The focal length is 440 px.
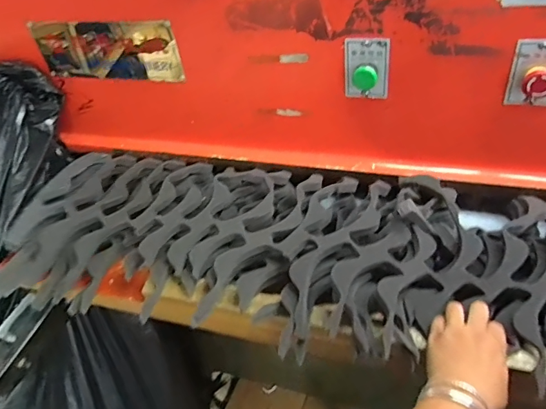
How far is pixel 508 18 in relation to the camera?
0.483 meters

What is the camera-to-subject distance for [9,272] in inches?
28.55

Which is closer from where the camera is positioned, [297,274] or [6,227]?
[297,274]

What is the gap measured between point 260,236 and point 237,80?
0.835ft

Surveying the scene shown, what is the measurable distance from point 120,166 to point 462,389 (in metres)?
0.645

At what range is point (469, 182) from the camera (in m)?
0.662

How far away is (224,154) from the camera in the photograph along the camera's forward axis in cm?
77.2

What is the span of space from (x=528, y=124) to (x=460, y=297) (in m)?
0.253

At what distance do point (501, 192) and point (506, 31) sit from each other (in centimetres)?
25.4

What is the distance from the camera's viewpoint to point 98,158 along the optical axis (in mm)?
837

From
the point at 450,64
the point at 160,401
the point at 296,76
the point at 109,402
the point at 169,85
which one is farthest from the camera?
the point at 160,401

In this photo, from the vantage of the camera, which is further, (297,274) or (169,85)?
(169,85)

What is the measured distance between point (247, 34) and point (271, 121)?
16.1 centimetres

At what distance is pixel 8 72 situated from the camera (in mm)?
740

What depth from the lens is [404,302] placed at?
55.7 cm

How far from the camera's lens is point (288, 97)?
0.684 m

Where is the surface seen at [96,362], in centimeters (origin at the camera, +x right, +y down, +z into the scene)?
(-39.0, 34.5, 99.6)

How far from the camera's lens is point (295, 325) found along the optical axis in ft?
1.796

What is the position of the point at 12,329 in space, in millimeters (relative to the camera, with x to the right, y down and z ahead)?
(-417, 197, 715)

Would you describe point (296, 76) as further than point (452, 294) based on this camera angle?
Yes

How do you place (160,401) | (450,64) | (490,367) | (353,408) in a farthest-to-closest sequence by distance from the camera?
1. (353,408)
2. (160,401)
3. (450,64)
4. (490,367)

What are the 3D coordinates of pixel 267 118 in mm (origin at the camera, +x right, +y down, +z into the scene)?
(-10, -149, 726)

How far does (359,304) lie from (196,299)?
8.87 inches
